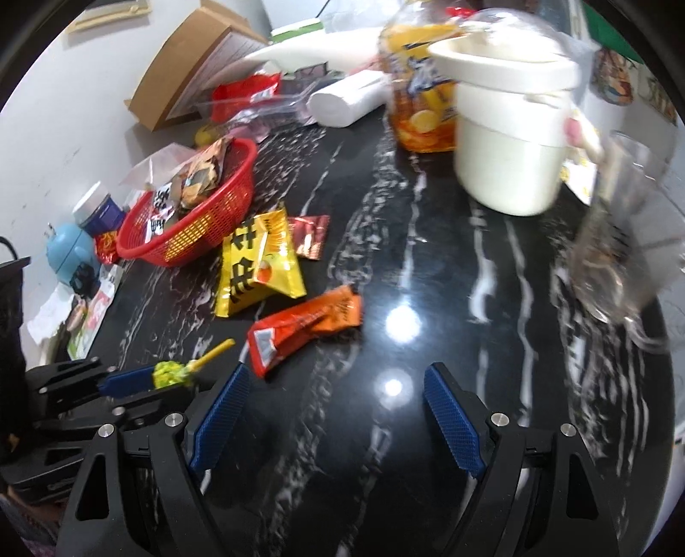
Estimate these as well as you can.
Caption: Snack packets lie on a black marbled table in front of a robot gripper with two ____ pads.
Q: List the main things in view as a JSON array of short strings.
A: ["red basket", "yellow packet", "orange and red packet", "small red packet", "white lidded container", "clear pitcher", "cardboard box", "white roll", "large orange and yellow bag or jar", "black marbled table", "black gripper with blue pads"]
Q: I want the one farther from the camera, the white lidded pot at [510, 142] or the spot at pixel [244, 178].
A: The spot at pixel [244, 178].
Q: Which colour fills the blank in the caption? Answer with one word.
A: Blue
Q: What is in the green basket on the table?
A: The basket is red; it holds snack packets.
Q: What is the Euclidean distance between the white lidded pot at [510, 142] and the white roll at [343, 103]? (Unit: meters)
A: 0.25 metres.
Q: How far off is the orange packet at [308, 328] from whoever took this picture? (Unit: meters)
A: 0.15 metres.
